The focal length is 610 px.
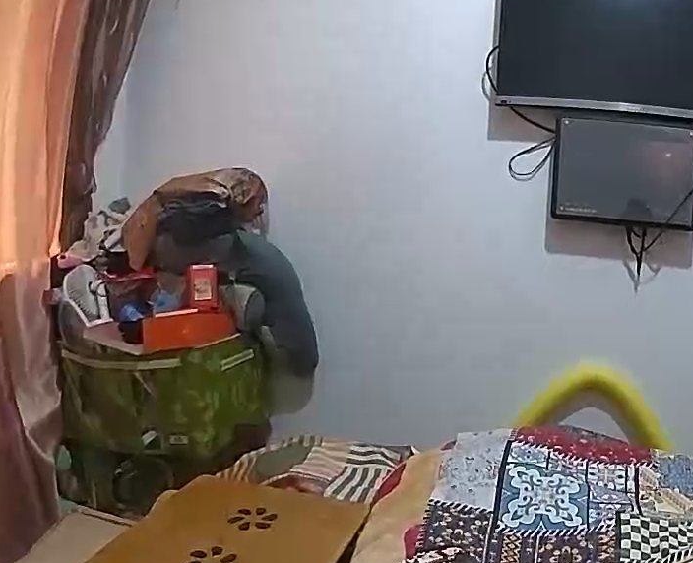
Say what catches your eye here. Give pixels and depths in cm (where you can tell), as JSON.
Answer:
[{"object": "TV", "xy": [626, 48], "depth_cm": 145.8}, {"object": "wooden lap desk", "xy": [204, 560]}, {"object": "patchwork bedspread", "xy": [661, 521], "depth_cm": 71.2}]

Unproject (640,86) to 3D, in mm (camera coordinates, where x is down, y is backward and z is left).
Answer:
(-565, -1450, -748)

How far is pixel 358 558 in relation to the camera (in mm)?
767

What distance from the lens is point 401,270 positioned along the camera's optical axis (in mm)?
1808

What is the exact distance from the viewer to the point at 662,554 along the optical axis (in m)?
0.643

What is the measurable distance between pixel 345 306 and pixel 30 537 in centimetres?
116.9

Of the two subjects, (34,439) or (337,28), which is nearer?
(34,439)

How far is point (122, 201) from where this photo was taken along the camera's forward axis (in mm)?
2142

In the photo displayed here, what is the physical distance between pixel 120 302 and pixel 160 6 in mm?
1159

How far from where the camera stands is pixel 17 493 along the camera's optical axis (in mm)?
1427

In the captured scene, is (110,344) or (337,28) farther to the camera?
(337,28)

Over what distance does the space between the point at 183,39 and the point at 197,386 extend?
50.35 inches

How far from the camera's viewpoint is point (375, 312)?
184.5 centimetres

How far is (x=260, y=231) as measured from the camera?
193.7cm

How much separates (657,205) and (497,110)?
0.529 meters

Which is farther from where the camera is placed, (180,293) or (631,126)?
(180,293)

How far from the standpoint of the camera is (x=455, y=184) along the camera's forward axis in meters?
1.734

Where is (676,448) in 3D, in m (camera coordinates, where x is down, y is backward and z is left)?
(0.471, -1.528, -0.957)
